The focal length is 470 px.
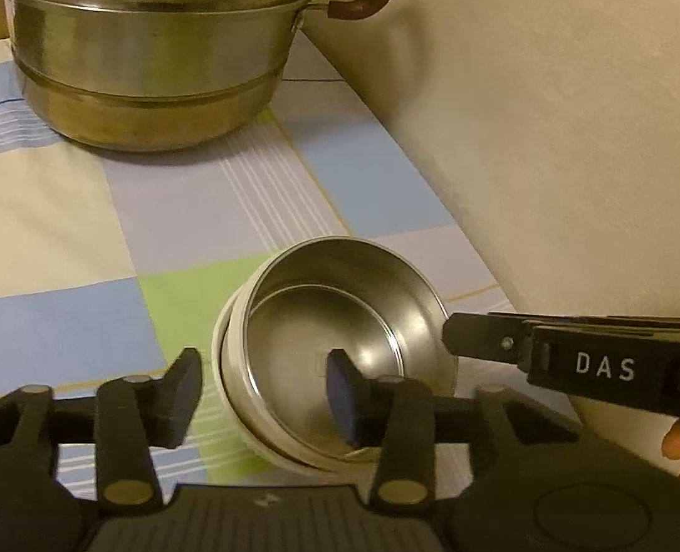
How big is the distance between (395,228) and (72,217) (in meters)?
0.265

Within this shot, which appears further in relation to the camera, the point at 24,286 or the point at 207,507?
the point at 24,286

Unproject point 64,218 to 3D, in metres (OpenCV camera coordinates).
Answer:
(-0.200, -0.040, 0.299)

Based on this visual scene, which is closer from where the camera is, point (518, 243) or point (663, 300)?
point (663, 300)

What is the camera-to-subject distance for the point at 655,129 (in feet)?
0.875

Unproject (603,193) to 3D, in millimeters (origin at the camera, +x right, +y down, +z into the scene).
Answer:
(207, -59, 319)

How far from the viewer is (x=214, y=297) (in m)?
0.310

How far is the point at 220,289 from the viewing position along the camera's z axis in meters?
0.315

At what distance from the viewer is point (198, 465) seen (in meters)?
0.246

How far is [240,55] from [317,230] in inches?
5.90

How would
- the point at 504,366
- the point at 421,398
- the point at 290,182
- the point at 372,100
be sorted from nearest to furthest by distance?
the point at 421,398 < the point at 504,366 < the point at 290,182 < the point at 372,100

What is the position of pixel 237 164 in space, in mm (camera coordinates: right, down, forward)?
(-87, -96, 386)

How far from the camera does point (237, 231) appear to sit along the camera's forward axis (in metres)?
0.347

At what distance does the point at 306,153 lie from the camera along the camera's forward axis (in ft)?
1.387

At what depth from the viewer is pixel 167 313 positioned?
0.291m

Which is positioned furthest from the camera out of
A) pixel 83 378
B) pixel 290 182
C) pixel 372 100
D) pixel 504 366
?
pixel 372 100

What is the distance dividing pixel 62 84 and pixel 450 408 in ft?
1.069

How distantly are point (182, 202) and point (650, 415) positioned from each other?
420 mm

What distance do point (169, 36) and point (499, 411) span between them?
28.6cm

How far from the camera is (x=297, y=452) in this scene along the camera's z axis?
0.635 ft

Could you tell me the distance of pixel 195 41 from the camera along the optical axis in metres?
0.272

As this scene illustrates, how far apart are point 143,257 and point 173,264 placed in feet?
0.074
